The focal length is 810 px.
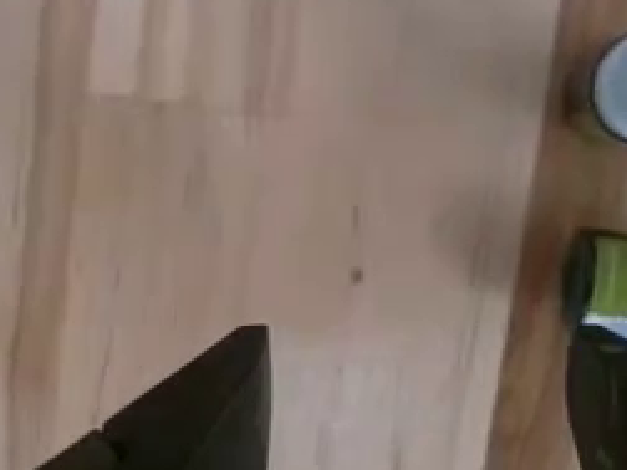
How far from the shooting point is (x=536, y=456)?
0.159m

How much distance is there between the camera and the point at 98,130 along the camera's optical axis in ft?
0.524

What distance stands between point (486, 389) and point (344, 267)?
0.037 metres

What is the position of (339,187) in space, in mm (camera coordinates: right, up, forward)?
(5, 9, 156)

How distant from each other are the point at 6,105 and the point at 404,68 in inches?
3.09

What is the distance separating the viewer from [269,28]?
0.503ft

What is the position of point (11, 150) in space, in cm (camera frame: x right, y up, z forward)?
(-6.0, 1.7, 16.2)

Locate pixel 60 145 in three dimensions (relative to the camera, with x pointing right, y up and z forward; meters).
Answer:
(-0.049, 0.018, 0.161)

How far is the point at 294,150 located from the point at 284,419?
5.4cm

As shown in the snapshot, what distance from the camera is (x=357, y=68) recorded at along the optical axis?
6.02 inches

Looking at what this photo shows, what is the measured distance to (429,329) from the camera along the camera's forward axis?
0.158 m

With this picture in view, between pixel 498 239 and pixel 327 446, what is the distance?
54 mm

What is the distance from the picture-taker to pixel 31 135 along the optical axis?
16.1cm

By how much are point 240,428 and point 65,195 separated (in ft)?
0.299

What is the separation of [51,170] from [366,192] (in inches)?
2.47

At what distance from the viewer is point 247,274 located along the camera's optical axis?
160 millimetres

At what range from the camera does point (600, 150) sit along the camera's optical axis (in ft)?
0.491

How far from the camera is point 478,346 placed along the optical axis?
0.515 feet
